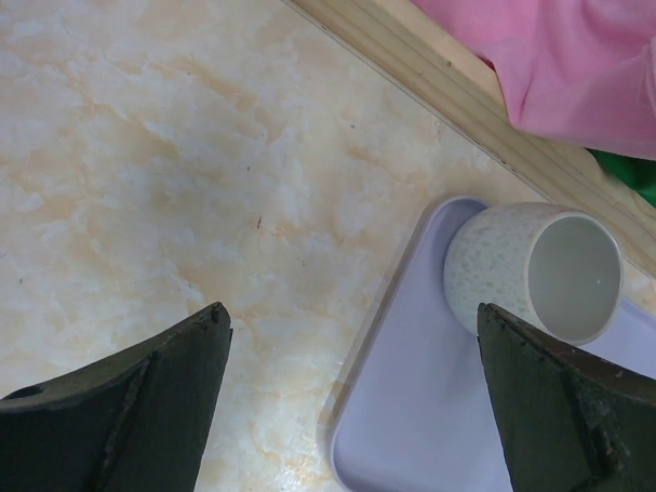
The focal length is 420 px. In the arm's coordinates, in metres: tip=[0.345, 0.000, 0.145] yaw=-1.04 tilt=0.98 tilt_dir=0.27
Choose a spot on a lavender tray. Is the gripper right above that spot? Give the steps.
Lavender tray: at (416, 448)
Where the gripper would land: (282, 302)
Gap right in the image ≈ 0.098 m
Gap up in the image ≈ -0.105 m
Image right, in the arm's axes = (cos(yaw), sin(yaw)) = (cos(-1.04), sin(-1.04)) = (0.506, -0.862)
Image up, in the arm's axes = (-sin(yaw), cos(yaw)) = (0.862, 0.506)
Move = gap right × image right + gap up × image up = 0.098 × (0.506, -0.862) + (-0.105) × (0.862, 0.506) = (-0.041, -0.138) m
Goal = tip + move = (0.345, 0.000) + (-0.041, -0.138) = (0.304, -0.138) m
Distance to move = √((-0.041)² + (-0.138)²) = 0.144 m
Lined up (within 0.02 m)? 0.144 ≥ 0.02, so no
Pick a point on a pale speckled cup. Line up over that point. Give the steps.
Pale speckled cup: at (544, 262)
Where the gripper would land: (282, 302)
Gap right in the image ≈ 0.173 m
Gap up in the image ≈ 0.027 m
Image right, in the arm's axes = (cos(yaw), sin(yaw)) = (cos(-1.04), sin(-1.04)) = (0.506, -0.862)
Image up, in the arm's axes = (-sin(yaw), cos(yaw)) = (0.862, 0.506)
Move = gap right × image right + gap up × image up = 0.173 × (0.506, -0.862) + 0.027 × (0.862, 0.506) = (0.111, -0.135) m
Goal = tip + move = (0.345, 0.000) + (0.111, -0.135) = (0.456, -0.135) m
Distance to move = √(0.111² + (-0.135)²) = 0.175 m
Lined up to begin with (within 0.02 m)? 0.175 ≥ 0.02, so no
